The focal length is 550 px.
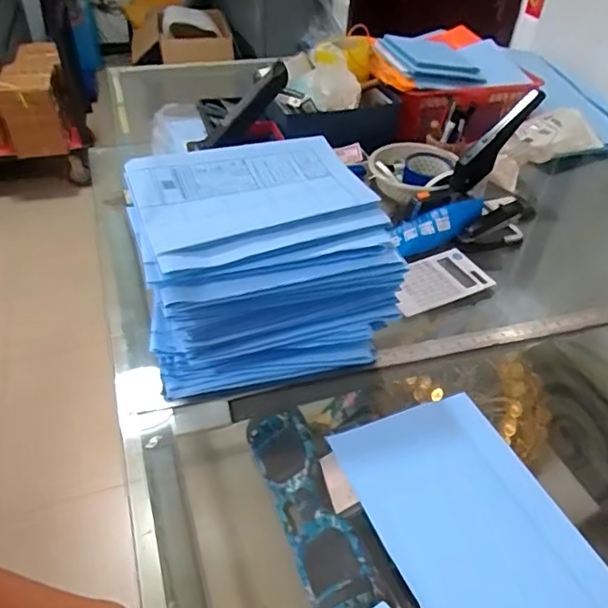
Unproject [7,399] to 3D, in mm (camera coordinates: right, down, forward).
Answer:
(-1101, 356, 2027)

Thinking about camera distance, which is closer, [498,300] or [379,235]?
[379,235]

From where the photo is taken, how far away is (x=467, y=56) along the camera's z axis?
53.79 inches

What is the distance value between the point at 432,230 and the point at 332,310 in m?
0.369

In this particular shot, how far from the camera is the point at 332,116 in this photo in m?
1.198

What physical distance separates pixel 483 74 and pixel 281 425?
109.7 centimetres

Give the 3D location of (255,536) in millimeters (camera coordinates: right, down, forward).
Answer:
(-145, 704, 1651)

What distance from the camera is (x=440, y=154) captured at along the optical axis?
114.9 centimetres

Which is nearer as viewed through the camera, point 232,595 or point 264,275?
point 264,275

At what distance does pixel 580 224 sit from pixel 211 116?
1.047 meters

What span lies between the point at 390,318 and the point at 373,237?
132mm

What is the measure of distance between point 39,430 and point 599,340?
1935 mm

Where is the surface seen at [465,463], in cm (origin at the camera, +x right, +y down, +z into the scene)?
(20.0, 19.7, 67.5)

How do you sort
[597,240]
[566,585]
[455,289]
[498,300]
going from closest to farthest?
[566,585]
[455,289]
[597,240]
[498,300]

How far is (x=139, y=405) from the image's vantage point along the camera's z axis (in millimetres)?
717

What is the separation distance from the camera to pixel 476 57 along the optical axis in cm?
138.0

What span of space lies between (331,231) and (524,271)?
1193 mm

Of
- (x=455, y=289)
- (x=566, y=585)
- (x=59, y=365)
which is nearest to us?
(x=566, y=585)

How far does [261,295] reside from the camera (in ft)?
2.161

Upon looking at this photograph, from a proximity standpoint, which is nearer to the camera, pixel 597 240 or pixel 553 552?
pixel 553 552

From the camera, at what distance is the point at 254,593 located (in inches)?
62.28

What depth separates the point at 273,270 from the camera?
0.655 metres

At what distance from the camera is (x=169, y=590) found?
557mm
